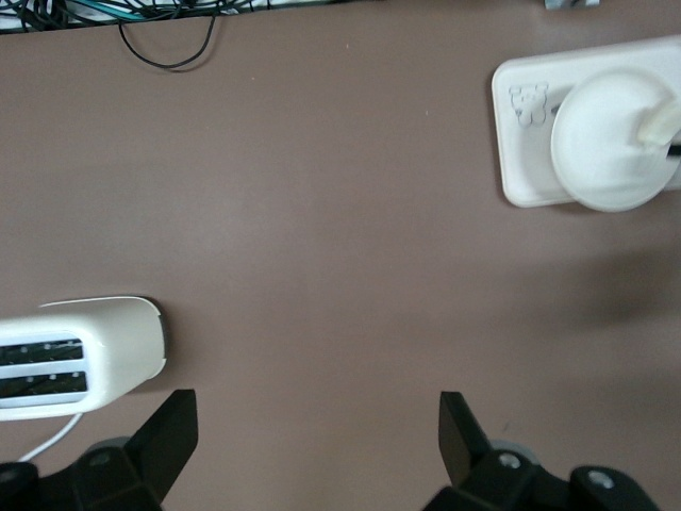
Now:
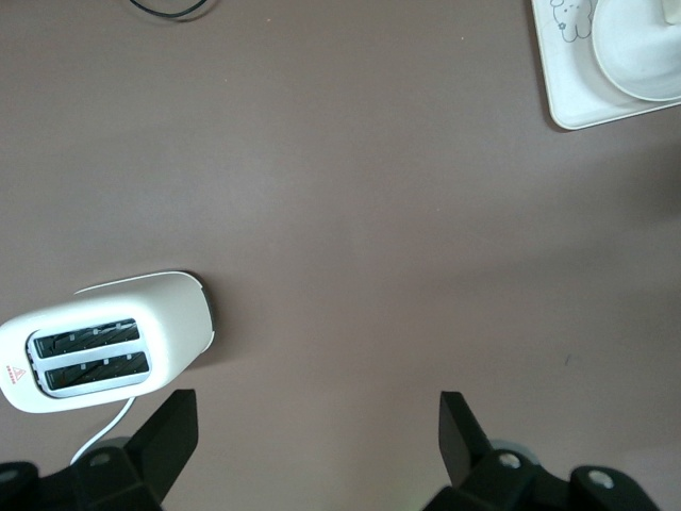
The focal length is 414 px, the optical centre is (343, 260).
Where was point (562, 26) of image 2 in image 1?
[518, 112]
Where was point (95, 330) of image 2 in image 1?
[47, 345]
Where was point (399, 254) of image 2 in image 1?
[350, 305]
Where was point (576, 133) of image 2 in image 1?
[523, 209]
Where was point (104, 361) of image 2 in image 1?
[51, 376]
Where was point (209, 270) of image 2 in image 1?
[168, 299]
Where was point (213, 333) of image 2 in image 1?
[164, 360]
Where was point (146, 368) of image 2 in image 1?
[85, 388]
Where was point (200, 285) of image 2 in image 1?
[158, 313]
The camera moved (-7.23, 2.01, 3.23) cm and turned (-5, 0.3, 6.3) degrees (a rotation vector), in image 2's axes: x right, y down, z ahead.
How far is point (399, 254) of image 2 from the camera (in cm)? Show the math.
Same point in image 1: (350, 305)
Lens distortion: small
With the camera's turn undone = (350, 305) rotated by (5, -0.3, -6.3) degrees = (351, 268)
Shift in x = 351 - 399 = -48 px
Pixels from centre = 351 - 343 = 8 px
Depth = (focal length · move right - pixels from centre · move ahead) / shift = (414 · (-7.23) - 8 · 3.23) / (-48) = (-2993.22 - 25.84) / (-48) = -3019.06 / (-48) = 62.9 cm
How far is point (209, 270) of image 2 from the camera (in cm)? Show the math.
Same point in image 1: (168, 299)
Lens distortion: small
With the camera's turn undone = (168, 299) rotated by (5, -0.3, -6.3) degrees = (170, 282)
Shift in x = 170 - 209 = -39 px
Pixels from centre = 170 - 343 = -173 px
Depth = (focal length · move right - pixels from centre · move ahead) / shift = (414 · (-7.23) - (-173) · 3.23) / (-39) = (-2993.22 - (-558.79)) / (-39) = -2434.43 / (-39) = 62.4 cm
